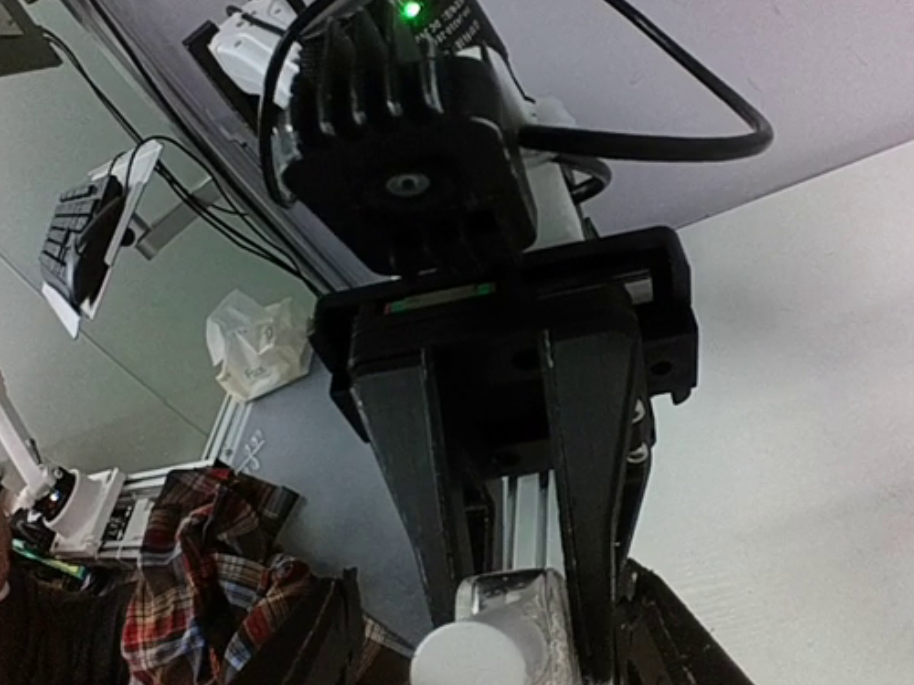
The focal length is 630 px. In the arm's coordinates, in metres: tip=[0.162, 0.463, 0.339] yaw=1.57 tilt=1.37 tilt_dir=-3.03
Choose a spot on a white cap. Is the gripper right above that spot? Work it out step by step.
White cap: at (472, 671)
Going straight down, the gripper lands at: (541, 620)
Offset right in the picture ≈ -0.004 m
Offset up in the picture ≈ -0.014 m
Picture right, in the arm's axes = (cos(yaw), sin(yaw)) = (cos(1.57), sin(1.57)) = (0.001, 1.000)
Picture up, in the arm's axes = (-sin(yaw), cos(yaw)) = (-1.000, 0.001)
Move = offset right × picture right + offset up × picture up = -0.004 × (0.001, 1.000) + (-0.014) × (-1.000, 0.001) = (0.014, -0.004) m
New position = tip + move = (0.162, 0.463) + (0.014, -0.004) = (0.176, 0.459) m
Length of the move = √(0.014² + (-0.004)²) = 0.015 m
Lined up (within 0.02 m)? 0.015 < 0.02, so yes
